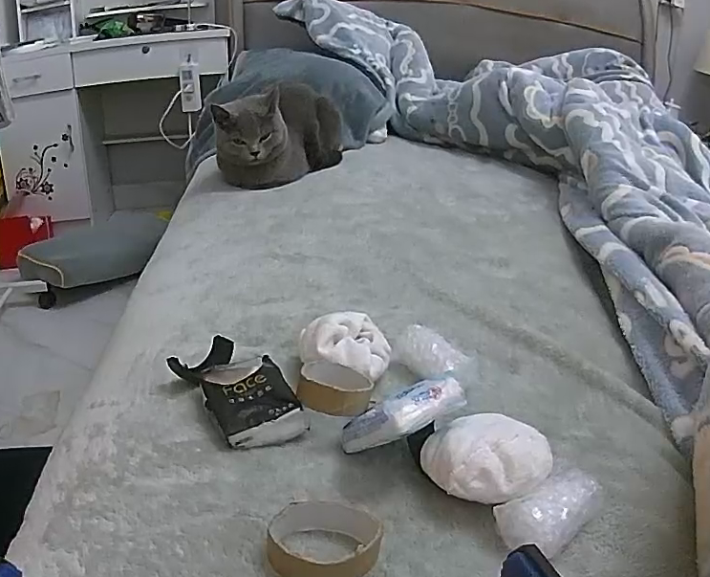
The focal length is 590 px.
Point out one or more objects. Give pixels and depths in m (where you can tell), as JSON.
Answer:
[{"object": "grey cat", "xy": [275, 135], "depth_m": 0.864}, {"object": "blue-white tissue pack", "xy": [402, 414], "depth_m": 0.309}, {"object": "white dresser", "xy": [120, 56], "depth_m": 1.596}, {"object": "cardboard tape ring", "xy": [324, 543]}]

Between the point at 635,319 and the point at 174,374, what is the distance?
1.355 feet

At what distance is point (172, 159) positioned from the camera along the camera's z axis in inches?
78.78

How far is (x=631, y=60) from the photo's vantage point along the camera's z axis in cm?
163.1

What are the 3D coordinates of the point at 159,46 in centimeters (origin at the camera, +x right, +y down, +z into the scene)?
(-55.9, -75.6, 161.2)

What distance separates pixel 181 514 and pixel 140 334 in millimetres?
236

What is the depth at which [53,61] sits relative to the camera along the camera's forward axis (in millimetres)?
1546

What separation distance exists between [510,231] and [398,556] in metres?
0.565

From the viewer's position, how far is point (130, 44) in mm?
1588

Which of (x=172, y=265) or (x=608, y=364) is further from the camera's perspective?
(x=172, y=265)

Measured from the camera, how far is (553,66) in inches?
67.78

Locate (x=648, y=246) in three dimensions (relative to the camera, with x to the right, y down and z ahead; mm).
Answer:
(325, -57, 591)

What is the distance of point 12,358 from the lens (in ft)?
3.877

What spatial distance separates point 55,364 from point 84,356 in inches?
2.71

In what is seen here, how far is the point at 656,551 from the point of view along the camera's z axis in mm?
285

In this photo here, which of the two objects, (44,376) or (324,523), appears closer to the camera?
(324,523)

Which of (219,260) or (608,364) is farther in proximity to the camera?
(219,260)

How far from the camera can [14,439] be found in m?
0.945
